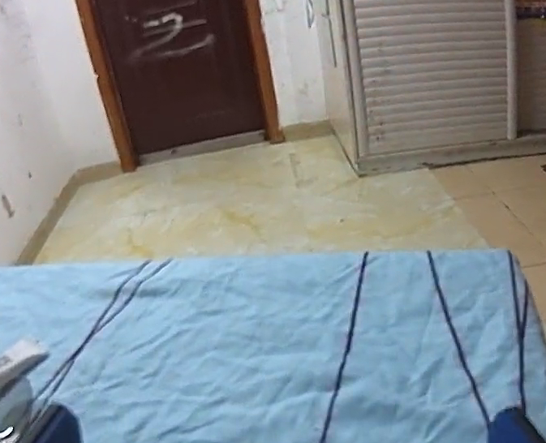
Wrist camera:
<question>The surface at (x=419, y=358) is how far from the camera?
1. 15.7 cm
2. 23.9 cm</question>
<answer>2. 23.9 cm</answer>
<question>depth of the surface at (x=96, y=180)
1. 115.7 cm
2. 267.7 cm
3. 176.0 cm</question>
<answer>2. 267.7 cm</answer>
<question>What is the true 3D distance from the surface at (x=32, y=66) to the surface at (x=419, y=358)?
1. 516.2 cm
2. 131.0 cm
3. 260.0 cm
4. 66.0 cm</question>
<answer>3. 260.0 cm</answer>
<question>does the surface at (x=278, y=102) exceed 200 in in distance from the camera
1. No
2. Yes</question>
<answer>1. No</answer>
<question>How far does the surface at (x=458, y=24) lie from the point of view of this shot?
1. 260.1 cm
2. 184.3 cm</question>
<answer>2. 184.3 cm</answer>
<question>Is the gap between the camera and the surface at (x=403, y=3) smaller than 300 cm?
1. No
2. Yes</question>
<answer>2. Yes</answer>
